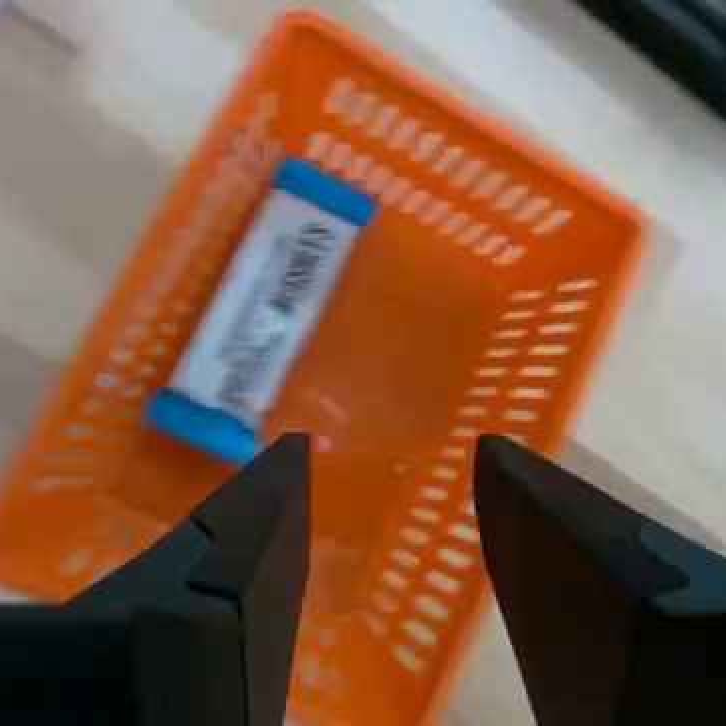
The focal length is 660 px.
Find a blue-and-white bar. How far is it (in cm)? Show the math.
Position in the image: (261, 321)
Edge pixels: (194, 447), (329, 177)
Apparent span = √((329 - 194)² + (447 - 177)²) = 302 px
Real span ≈ 9.2 cm
Distance = focal length · real span / apparent span = 660 · 9.2 / 302 = 20.1 cm
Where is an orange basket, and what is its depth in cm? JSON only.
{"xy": [372, 345], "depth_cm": 21.4}
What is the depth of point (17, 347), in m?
0.20
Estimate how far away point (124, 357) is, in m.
0.16
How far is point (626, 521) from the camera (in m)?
0.08
